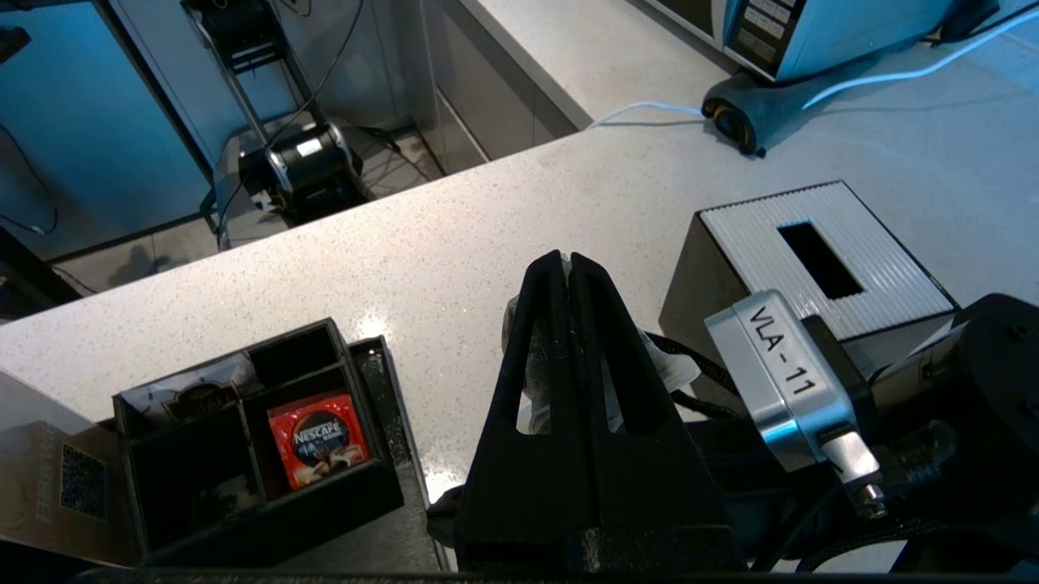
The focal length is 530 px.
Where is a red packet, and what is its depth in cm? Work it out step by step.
Pixel: (315, 427)
Edge pixels: (279, 451), (360, 423)
Size in pixels = √((360 − 279)² + (451 − 423)²) = 86 px
True size ≈ 6.4 cm
Distance = focal length × true size / size in pixels = 530 × 6.4 / 86 = 39.4 cm
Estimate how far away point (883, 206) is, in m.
0.60
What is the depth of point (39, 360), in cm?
49.5
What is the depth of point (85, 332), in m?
0.51
